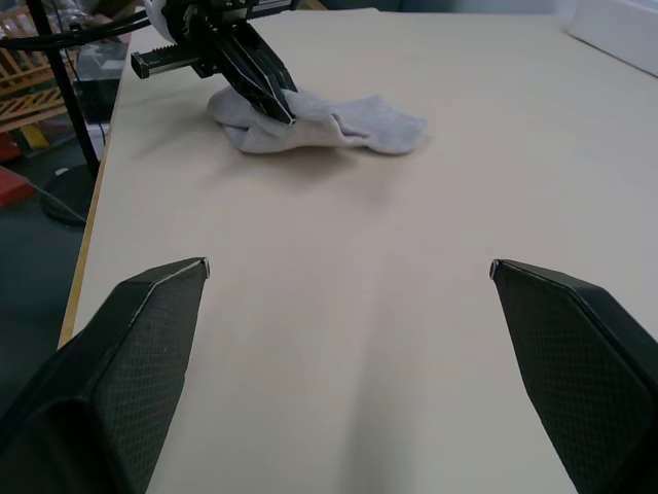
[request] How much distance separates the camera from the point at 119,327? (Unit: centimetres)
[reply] 6.2 cm from the camera.
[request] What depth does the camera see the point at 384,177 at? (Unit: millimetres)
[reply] It's about 283 mm away.
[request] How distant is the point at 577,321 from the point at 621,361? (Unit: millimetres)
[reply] ~10 mm
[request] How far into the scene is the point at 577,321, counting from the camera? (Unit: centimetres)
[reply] Approximately 6.8 cm.
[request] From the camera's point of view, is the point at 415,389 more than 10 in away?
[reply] no
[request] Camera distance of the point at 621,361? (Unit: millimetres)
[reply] 59 mm from the camera.
